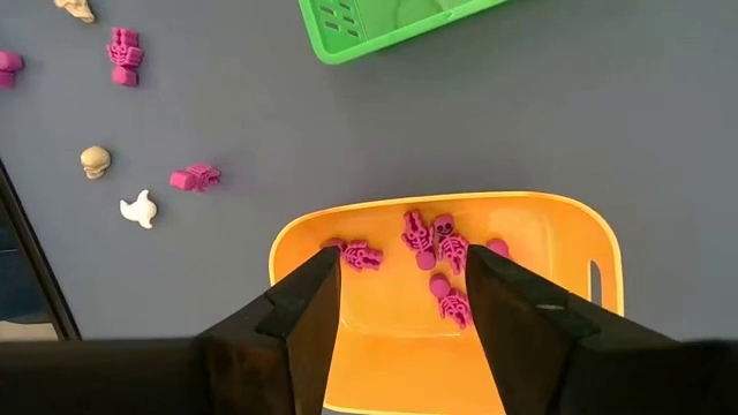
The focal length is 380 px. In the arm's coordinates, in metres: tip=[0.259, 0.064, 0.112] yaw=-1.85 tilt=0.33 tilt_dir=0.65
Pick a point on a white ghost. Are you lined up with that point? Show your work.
White ghost: at (140, 211)
Where the gripper would land: (435, 210)
Gap right in the image ≈ -0.200 m
Gap up in the image ≈ -0.010 m
Image right, in the arm's axes = (cos(yaw), sin(yaw)) = (cos(-1.85), sin(-1.85)) = (-0.276, -0.961)
Image up, in the arm's axes = (-sin(yaw), cos(yaw)) = (0.961, -0.276)
Move = gap right × image right + gap up × image up = -0.200 × (-0.276, -0.961) + (-0.010) × (0.961, -0.276) = (0.046, 0.195) m
Target = tip + move = (0.259, 0.064) + (0.046, 0.195) = (0.305, 0.259) m
Length of the move = √(0.046² + 0.195²) = 0.200 m
Lined up (within 0.02 m)? 0.200 ≥ 0.02, so no
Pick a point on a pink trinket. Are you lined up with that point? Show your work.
Pink trinket: at (419, 232)
Where the gripper would land: (435, 210)
Gap right in the image ≈ -0.008 m
Gap up in the image ≈ -0.012 m
Image right, in the arm's axes = (cos(yaw), sin(yaw)) = (cos(-1.85), sin(-1.85)) = (-0.276, -0.961)
Image up, in the arm's axes = (-sin(yaw), cos(yaw)) = (0.961, -0.276)
Move = gap right × image right + gap up × image up = -0.008 × (-0.276, -0.961) + (-0.012) × (0.961, -0.276) = (-0.009, 0.011) m
Target = tip + move = (0.259, 0.064) + (-0.009, 0.011) = (0.250, 0.075) m
Length of the move = √((-0.009)² + 0.011²) = 0.014 m
Lined up (within 0.02 m)? 0.014 < 0.02, so yes
